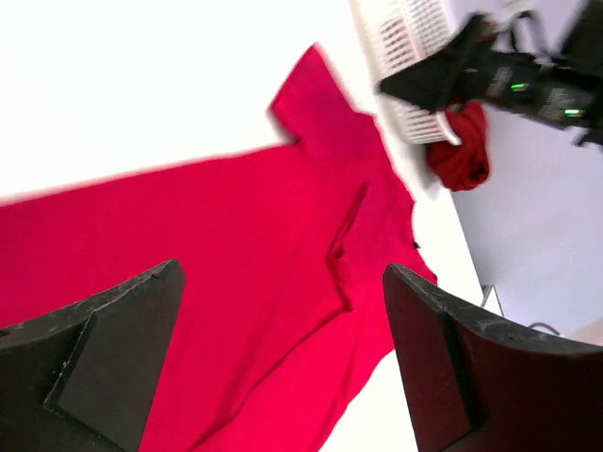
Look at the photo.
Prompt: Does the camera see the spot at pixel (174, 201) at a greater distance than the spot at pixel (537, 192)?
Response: nope

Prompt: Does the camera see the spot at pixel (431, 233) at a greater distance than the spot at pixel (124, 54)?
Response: yep

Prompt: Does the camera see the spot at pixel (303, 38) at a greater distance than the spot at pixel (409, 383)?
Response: yep

